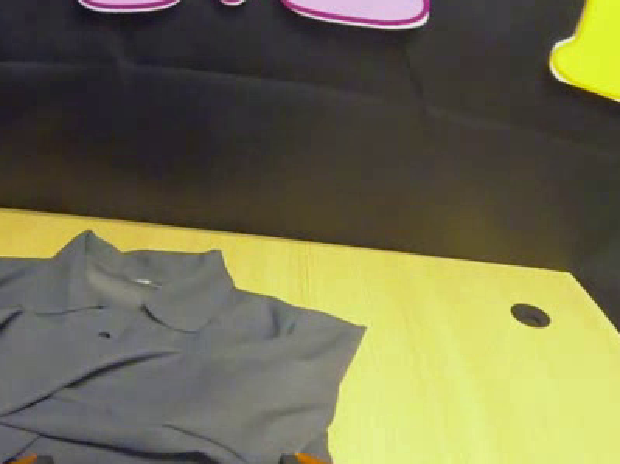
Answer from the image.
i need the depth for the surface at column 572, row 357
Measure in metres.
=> Somewhere near 0.502 metres.
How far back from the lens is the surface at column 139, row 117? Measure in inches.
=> Depth: 21.3 inches.
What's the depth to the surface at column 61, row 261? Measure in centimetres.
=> Maybe 53.1 centimetres.
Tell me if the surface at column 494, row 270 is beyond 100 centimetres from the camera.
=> no
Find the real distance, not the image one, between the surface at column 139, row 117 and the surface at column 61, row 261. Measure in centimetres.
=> Approximately 21.6 centimetres.
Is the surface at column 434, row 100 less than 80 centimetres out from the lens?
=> yes
